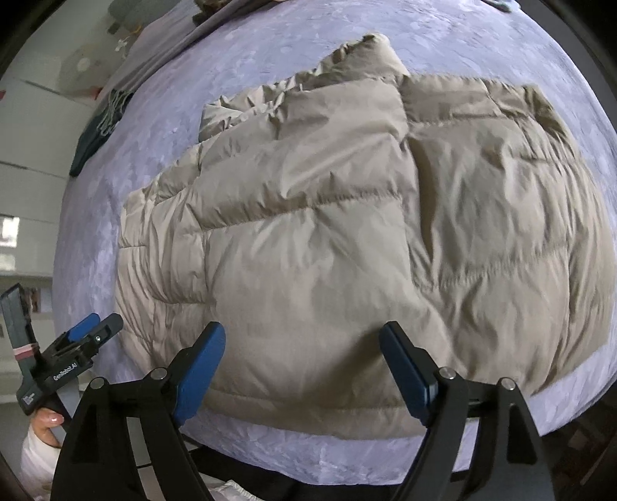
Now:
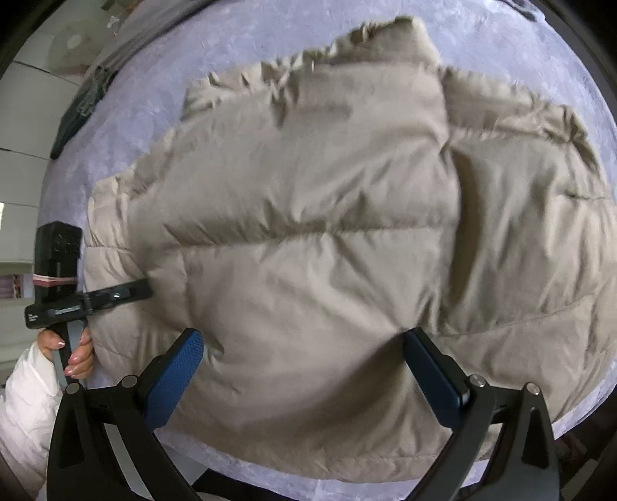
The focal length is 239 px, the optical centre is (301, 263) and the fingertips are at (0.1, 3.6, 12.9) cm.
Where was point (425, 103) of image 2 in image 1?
[383, 107]
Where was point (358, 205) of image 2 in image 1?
[330, 182]
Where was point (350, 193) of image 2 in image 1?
[323, 174]
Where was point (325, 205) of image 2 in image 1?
[305, 184]
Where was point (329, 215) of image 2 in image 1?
[309, 191]
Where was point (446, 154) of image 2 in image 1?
[404, 142]
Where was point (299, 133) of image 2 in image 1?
[288, 139]
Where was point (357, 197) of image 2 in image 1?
[329, 176]
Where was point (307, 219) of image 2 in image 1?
[291, 195]
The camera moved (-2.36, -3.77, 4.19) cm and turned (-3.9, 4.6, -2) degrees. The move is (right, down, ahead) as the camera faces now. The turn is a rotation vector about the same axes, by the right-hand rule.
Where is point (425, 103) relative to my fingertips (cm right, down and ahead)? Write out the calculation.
Match in image 1: (383, 107)
Lens distortion: too large to triangulate
Estimated depth ≈ 12.9 cm
Right of the camera ≈ 9.2 cm
Down from the camera ≈ -11.8 cm
From the fingertips = (right, down, depth) - fingertips = (9.2, -11.8, 12.9) - (0.1, 3.6, 12.9) = (9.1, -15.4, 0.0) cm
If I closed now, would that point be between the fingertips? no
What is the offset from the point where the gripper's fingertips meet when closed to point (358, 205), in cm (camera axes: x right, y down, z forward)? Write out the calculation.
Match in image 1: (330, 182)
Lens distortion: small
Corrected for the turn = (330, 182) rotated by (3.9, -4.6, 2) degrees = (314, 165)
Parallax in x = 314 - 358 = -44 px
Pixels from centre = 314 - 301 = 13 px
Depth = (focal length · move right - pixels from centre · move ahead) / parallax = (239 · (-2.36) - 13 · 4.19) / (-44) = (-564.04 - 54.47) / (-44) = -618.51 / (-44) = 14.1 cm
Right of the camera ≈ 3.5 cm
Down from the camera ≈ -3.6 cm
From the fingertips = (right, down, depth) - fingertips = (3.5, -3.6, 14.1) - (0.1, 3.6, 12.9) = (3.4, -7.2, 1.2) cm
If I closed now, would that point be between the fingertips? no
